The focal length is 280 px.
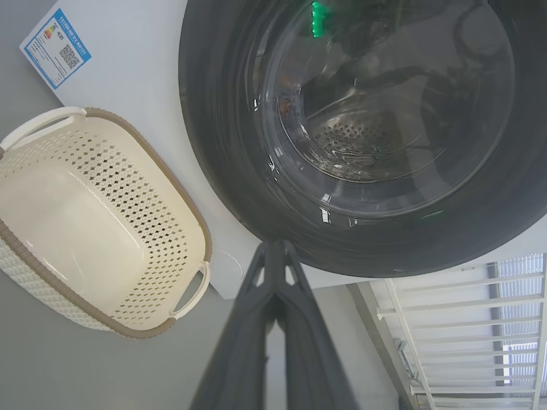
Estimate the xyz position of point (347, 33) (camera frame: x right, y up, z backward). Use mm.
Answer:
(84, 196, -309)

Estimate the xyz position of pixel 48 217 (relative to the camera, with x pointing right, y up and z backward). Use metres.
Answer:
(-0.331, -0.018, -0.412)

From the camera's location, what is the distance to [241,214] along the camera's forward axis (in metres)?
0.424

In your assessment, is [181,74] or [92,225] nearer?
[181,74]

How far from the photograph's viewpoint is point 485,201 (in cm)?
33.6

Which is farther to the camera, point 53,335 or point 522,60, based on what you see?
point 53,335

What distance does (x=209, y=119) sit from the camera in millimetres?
356

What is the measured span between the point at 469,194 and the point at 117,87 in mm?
501

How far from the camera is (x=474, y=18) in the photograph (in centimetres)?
26.5

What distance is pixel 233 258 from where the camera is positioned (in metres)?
0.555

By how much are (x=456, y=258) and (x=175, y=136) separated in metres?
0.431

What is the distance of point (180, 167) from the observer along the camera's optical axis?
0.455m

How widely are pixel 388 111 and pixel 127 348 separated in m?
0.526

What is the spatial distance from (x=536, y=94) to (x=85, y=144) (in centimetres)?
57.2

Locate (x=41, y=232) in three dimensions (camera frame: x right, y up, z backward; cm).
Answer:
(-32.9, -3.9, -39.7)

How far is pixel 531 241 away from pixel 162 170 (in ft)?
1.873

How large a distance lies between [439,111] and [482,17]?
100mm

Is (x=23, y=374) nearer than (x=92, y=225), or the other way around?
(x=23, y=374)

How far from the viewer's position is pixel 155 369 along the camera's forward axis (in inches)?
18.97

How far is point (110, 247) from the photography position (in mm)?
480

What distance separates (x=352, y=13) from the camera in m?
0.297
